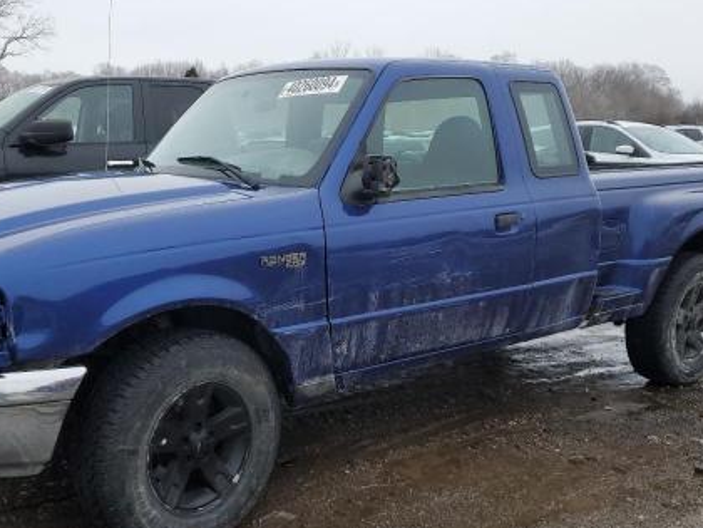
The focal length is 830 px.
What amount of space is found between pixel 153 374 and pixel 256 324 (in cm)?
51

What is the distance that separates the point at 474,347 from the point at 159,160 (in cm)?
185

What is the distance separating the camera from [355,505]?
365 cm

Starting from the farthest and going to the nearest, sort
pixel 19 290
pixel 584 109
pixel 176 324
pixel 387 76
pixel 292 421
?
pixel 584 109, pixel 292 421, pixel 387 76, pixel 176 324, pixel 19 290

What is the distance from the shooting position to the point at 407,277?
373 centimetres

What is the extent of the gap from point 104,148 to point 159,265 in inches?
173

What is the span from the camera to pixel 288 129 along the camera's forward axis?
391 cm

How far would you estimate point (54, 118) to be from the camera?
22.2 ft

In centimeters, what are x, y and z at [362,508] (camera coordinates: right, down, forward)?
(5, 108, 362)

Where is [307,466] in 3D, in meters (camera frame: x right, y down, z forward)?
(-0.22, 1.00, 4.05)

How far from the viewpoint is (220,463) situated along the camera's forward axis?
327 cm

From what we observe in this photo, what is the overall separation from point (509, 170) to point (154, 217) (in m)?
1.97

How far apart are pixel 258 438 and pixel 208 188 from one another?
1.07m

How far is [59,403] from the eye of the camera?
2765 millimetres

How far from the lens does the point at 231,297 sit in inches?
124

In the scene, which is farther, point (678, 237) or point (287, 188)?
point (678, 237)

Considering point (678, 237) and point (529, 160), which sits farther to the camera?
point (678, 237)

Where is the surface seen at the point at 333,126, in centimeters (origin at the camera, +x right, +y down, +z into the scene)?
(-8, -61, 376)

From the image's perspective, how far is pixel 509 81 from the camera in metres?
4.51

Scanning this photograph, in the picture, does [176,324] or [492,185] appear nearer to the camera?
[176,324]

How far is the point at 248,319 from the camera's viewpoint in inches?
130

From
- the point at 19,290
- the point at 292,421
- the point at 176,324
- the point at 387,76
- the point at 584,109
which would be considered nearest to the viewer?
the point at 19,290

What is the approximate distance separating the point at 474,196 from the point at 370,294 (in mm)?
821
